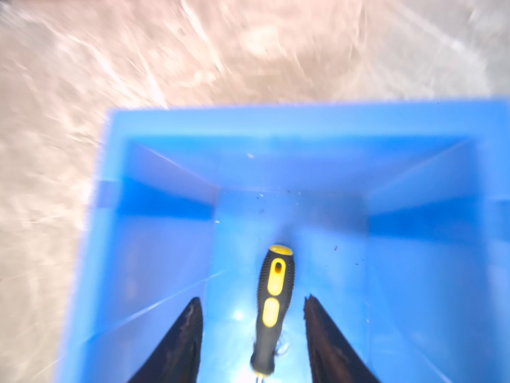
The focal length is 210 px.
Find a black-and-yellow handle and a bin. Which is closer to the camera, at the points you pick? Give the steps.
Black-and-yellow handle: at (276, 278), depth ≈ 15.1 cm
Bin: at (242, 196), depth ≈ 19.1 cm
Depths: 15.1 < 19.1
Answer: black-and-yellow handle
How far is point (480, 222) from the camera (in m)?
0.066
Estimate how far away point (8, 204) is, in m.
0.247
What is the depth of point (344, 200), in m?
0.173
